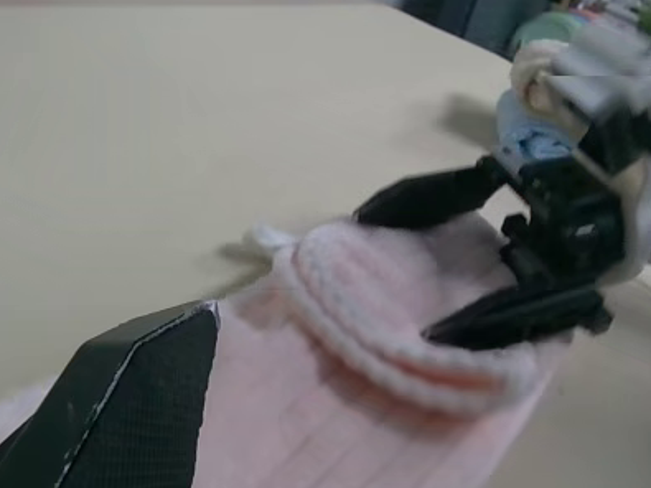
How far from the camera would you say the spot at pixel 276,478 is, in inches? 7.6
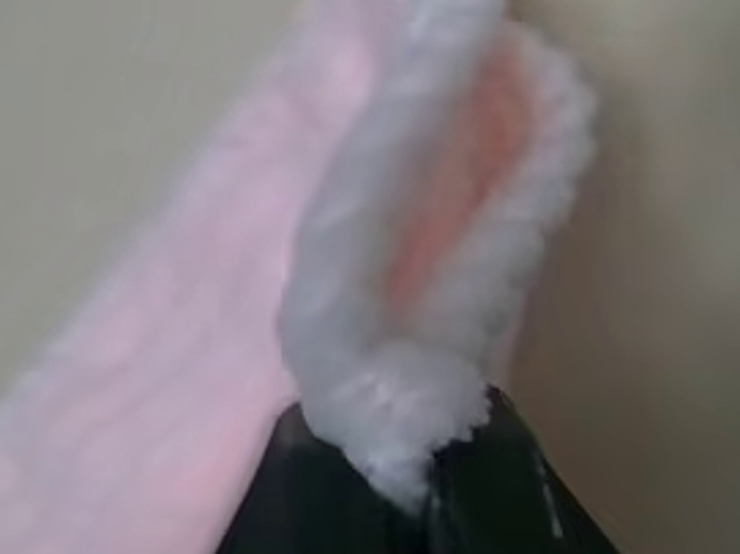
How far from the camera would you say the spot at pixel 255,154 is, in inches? 6.4
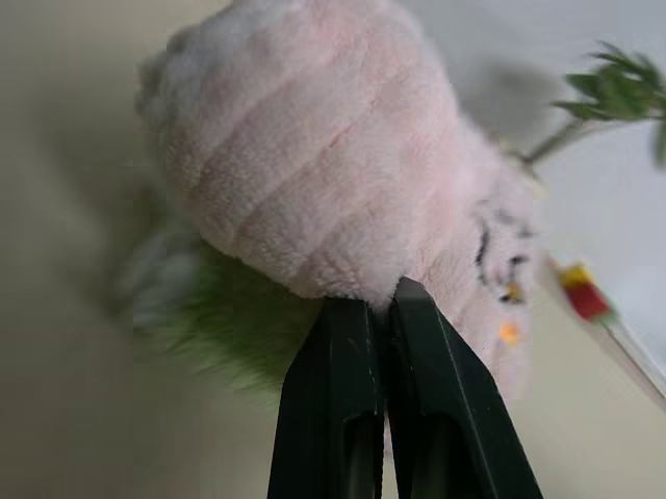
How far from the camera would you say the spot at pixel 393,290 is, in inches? 3.1
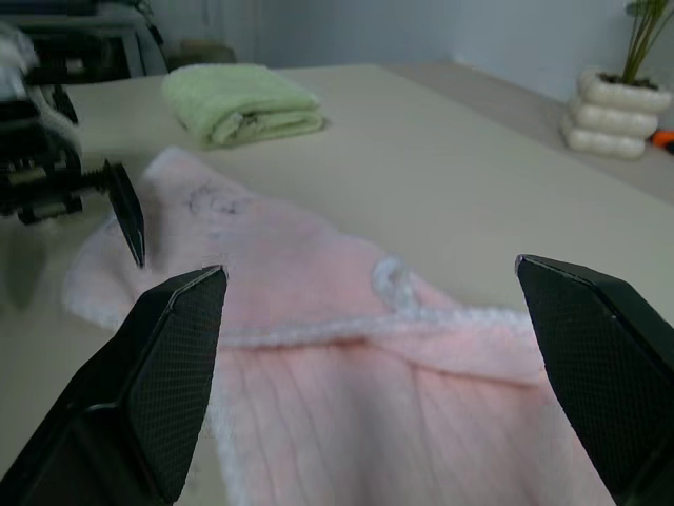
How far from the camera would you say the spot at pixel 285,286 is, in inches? 10.6
